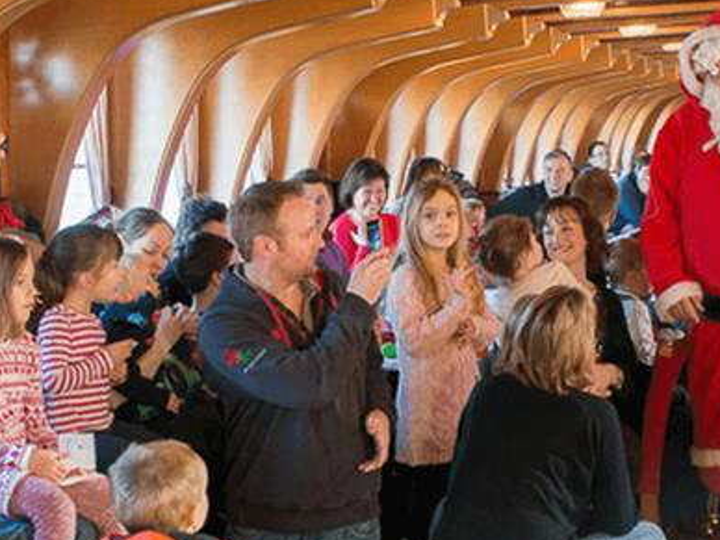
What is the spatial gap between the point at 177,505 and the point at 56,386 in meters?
1.32

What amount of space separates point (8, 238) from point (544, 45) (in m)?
8.62

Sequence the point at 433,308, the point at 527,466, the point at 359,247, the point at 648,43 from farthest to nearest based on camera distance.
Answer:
the point at 648,43 > the point at 359,247 > the point at 433,308 > the point at 527,466

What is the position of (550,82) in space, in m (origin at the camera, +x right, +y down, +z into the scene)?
(1.91, -1.88, 16.30)

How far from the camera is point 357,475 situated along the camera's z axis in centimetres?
416

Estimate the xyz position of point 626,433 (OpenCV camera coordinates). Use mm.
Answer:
(884, 543, 5355)

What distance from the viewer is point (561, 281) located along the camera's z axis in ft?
16.7

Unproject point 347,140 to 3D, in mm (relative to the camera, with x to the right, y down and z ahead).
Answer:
(-85, -900, 11192)

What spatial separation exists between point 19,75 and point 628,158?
18.7 meters

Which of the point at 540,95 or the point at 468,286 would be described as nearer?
the point at 468,286

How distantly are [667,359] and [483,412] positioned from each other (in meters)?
1.13

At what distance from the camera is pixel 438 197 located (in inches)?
186

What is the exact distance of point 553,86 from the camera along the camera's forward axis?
55.4ft

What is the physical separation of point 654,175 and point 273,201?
4.88 ft

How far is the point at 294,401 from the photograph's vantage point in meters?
3.96

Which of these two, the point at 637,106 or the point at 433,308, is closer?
the point at 433,308

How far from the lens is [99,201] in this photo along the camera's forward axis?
25.1 feet

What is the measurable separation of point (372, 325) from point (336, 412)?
0.83 ft

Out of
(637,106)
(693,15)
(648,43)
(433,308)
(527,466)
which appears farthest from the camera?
(637,106)

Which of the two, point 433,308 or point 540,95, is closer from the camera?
point 433,308

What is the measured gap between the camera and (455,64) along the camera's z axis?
1157 centimetres

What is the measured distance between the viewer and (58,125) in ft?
21.5

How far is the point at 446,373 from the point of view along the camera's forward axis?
4.84m
